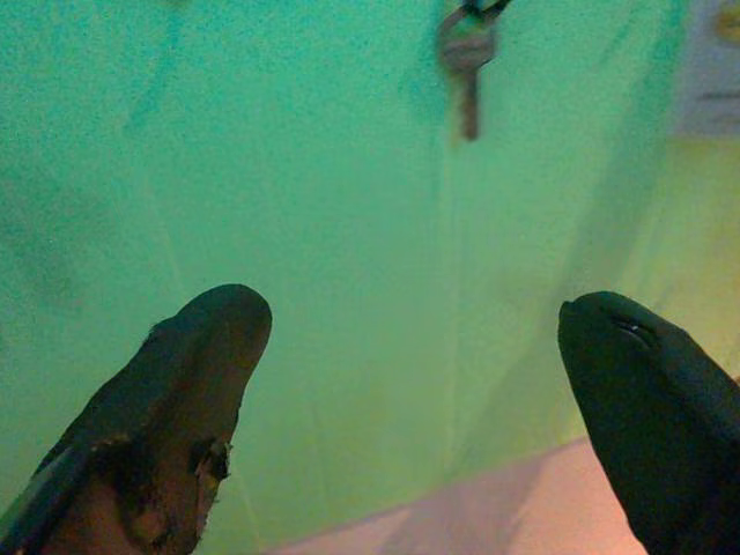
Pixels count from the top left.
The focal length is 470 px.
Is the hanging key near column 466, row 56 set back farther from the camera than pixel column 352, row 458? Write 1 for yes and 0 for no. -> 0
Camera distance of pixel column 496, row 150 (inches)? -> approximately 8.7 inches
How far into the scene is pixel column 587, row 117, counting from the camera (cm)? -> approximately 22.9 centimeters
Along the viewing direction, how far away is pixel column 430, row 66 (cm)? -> approximately 19.3 centimeters
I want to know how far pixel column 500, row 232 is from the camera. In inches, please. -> approximately 9.7 inches
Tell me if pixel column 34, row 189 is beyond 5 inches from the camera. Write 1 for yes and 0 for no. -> 1
